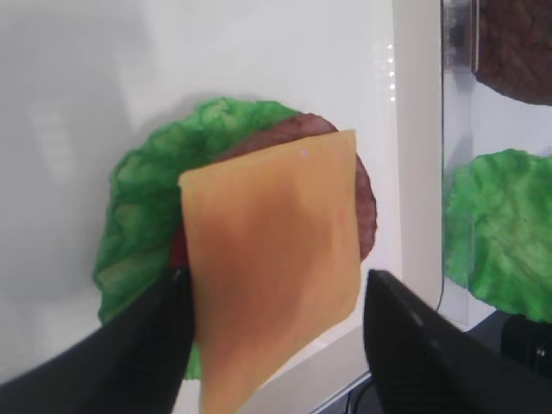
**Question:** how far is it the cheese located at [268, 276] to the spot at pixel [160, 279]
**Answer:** About 4.3 centimeters apart.

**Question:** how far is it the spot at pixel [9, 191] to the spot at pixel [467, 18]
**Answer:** About 25.2 centimeters apart.

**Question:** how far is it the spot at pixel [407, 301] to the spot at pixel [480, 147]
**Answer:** About 25.6 centimeters apart.

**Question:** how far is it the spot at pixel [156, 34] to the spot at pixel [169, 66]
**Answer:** About 1.3 centimeters apart.

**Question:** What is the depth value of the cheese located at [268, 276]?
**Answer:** I'd estimate 14.2 centimeters.

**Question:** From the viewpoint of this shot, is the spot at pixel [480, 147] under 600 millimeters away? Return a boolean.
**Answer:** true

